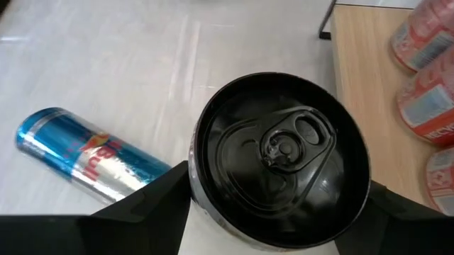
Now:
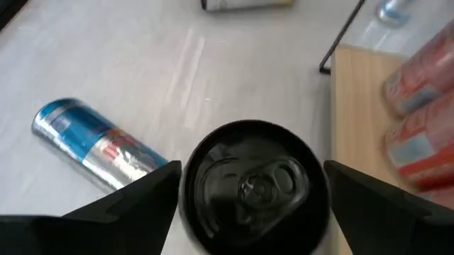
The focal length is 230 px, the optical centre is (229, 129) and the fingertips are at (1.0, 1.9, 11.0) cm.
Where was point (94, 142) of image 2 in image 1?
[82, 151]
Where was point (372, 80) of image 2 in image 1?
[376, 38]
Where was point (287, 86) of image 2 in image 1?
[286, 57]
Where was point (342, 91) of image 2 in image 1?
[346, 53]
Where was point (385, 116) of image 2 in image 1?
[395, 75]
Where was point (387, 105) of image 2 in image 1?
[397, 62]
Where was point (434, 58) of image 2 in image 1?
[444, 2]
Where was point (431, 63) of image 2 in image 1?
[443, 7]
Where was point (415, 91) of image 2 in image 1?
[427, 40]
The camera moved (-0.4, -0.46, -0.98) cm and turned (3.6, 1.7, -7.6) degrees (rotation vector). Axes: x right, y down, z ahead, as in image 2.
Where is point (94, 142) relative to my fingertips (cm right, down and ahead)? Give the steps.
Match in image 1: (82, 151)
Lens distortion: too large to triangulate
Depth by eye ≈ 19.7 cm
Right of the camera = (x - centre x) · depth / focal length = (94 - 229) · 19.7 / 230 = -11.6 cm
Down from the camera = (y - centre y) · depth / focal length = (142 - 129) · 19.7 / 230 = 1.1 cm
Offset = (right, down, depth) - fingertips = (-11.6, 1.1, 19.7) - (1.0, 1.9, 11.0) = (-12.6, -0.8, 8.7) cm
Would closing now pinch that exact spot? no
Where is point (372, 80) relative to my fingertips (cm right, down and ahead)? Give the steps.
Match in image 1: (376, 38)
Lens distortion: small
Corrected for the turn = (376, 38) rotated by (-3.6, -1.7, 7.6) degrees = (373, 75)
Disparity in y = 75 - 80 = -5 px, too small to triangulate
Depth by eye ≈ 25.8 cm
Right of the camera ≈ 16.2 cm
Down from the camera ≈ -5.6 cm
Offset = (right, down, depth) - fingertips = (16.2, -5.6, 25.8) - (1.0, 1.9, 11.0) = (15.2, -7.5, 14.8) cm
Would closing now pinch that exact spot? no
